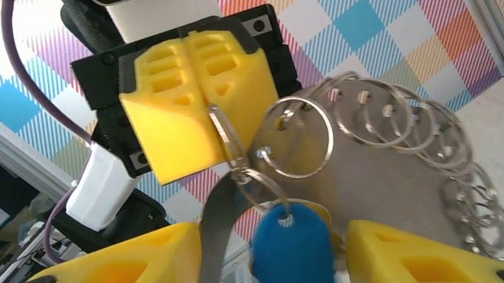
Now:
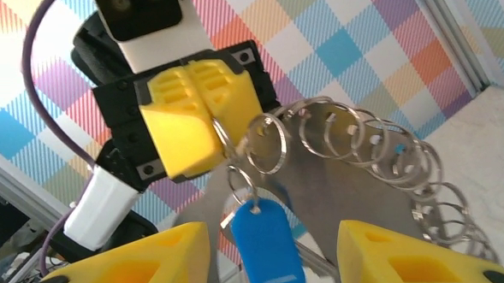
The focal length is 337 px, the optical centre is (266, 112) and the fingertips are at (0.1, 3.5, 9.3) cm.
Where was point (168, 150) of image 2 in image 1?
[157, 154]
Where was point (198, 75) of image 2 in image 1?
[199, 52]
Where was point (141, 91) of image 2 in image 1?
[126, 71]
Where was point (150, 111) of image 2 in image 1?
[132, 103]
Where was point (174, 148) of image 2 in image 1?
[164, 152]
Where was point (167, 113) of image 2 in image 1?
[153, 107]
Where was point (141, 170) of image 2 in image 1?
[135, 159]
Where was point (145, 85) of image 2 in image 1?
[131, 63]
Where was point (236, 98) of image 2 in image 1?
[246, 87]
